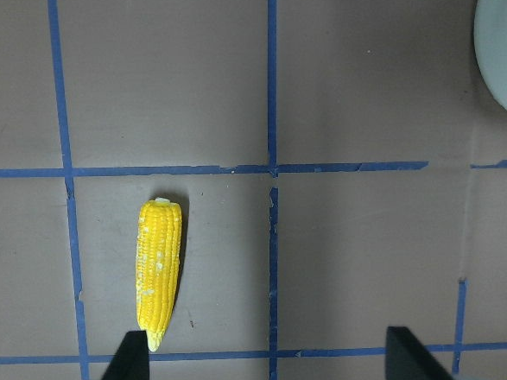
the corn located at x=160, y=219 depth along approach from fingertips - 10.7 in
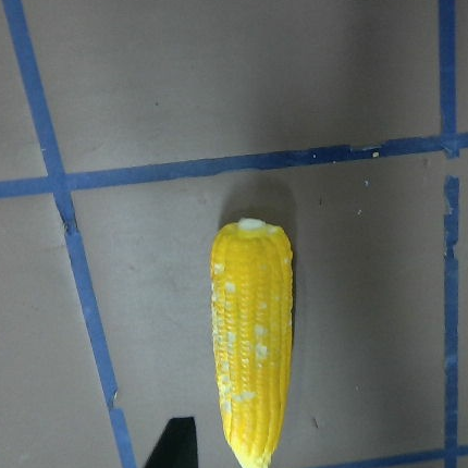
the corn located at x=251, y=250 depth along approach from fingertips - 4.8 in
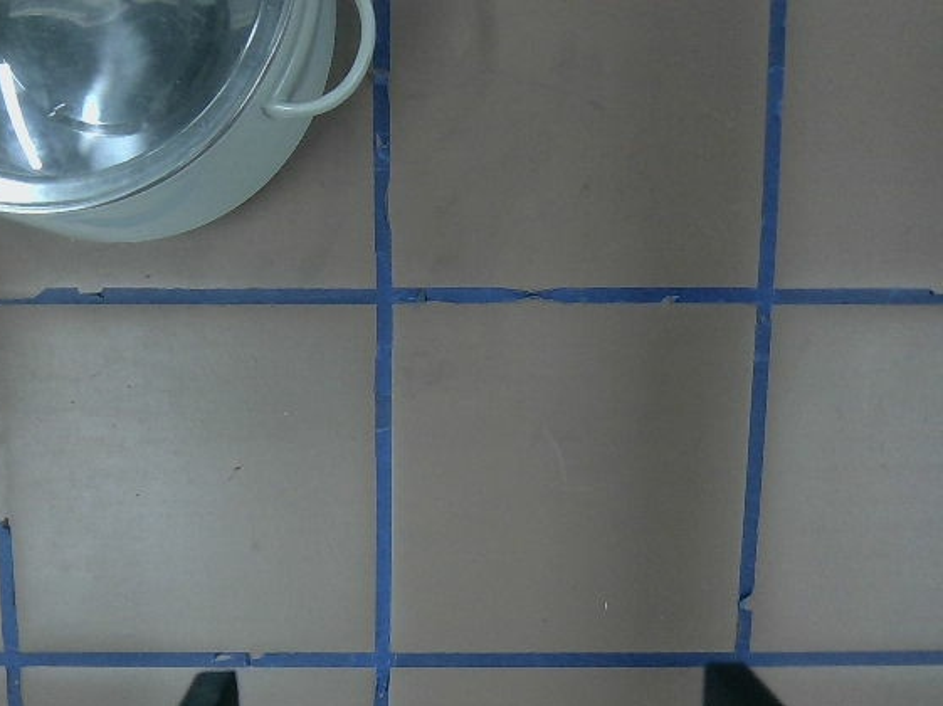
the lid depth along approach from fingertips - 10.9 in
